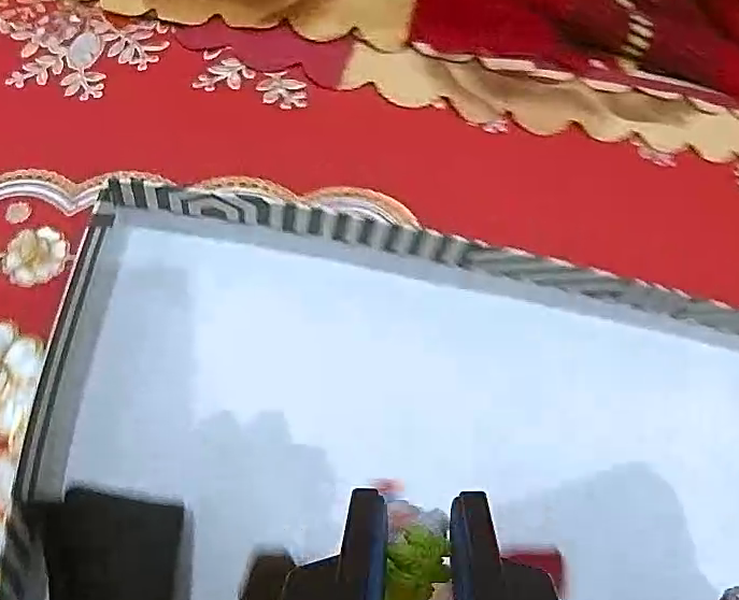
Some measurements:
the spot at [448, 104] distance from viewpoint: 0.33 m.
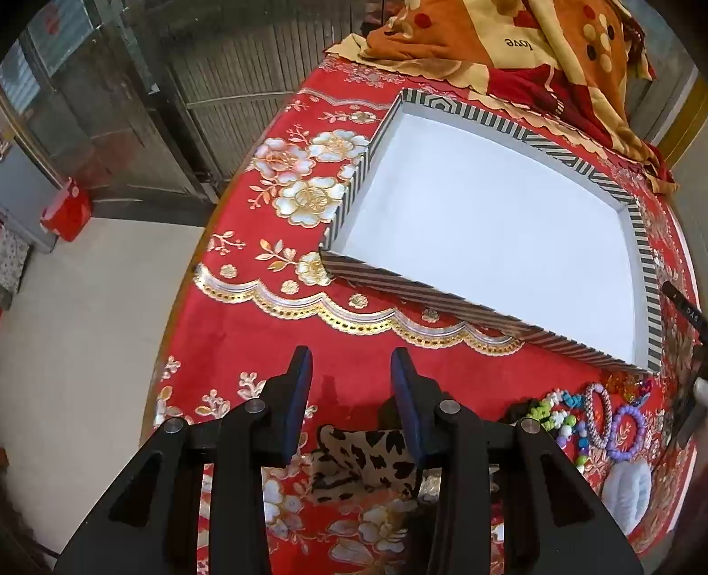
the spot at [303, 386] distance from viewpoint: 0.10 m.
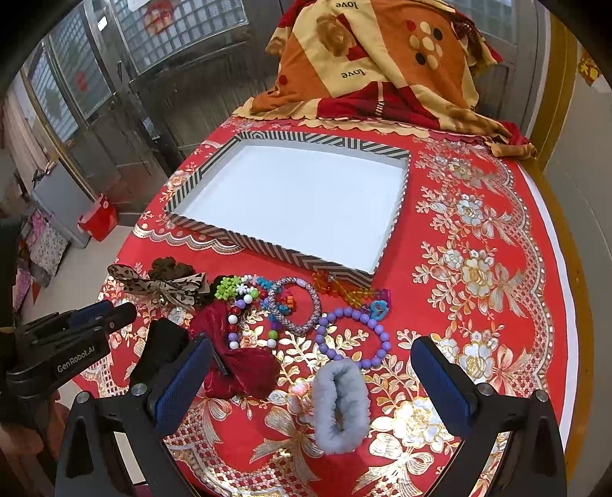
the spot at [436, 138] distance from viewpoint: 0.38 m.
